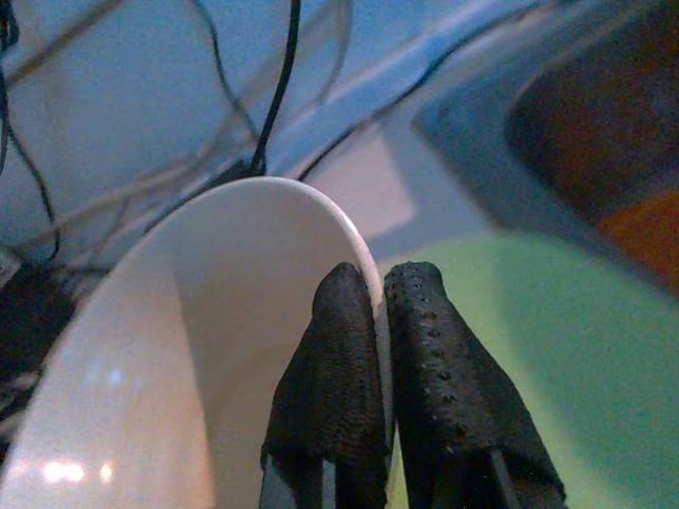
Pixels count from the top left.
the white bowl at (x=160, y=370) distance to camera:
0.179 m
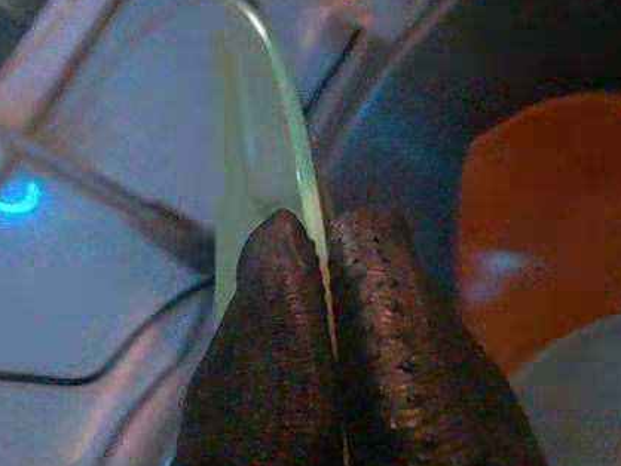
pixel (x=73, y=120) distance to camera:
0.469 m
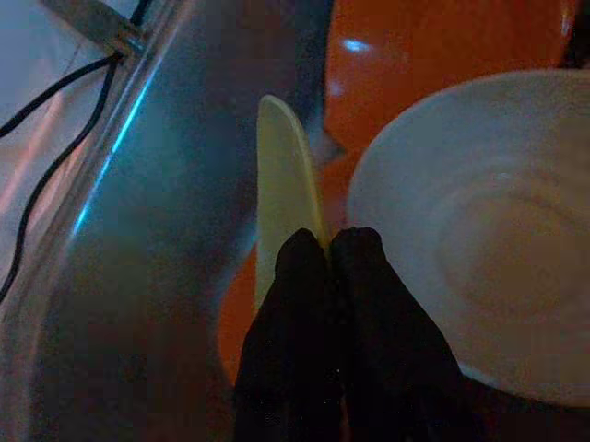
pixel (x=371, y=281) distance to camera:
0.071 m
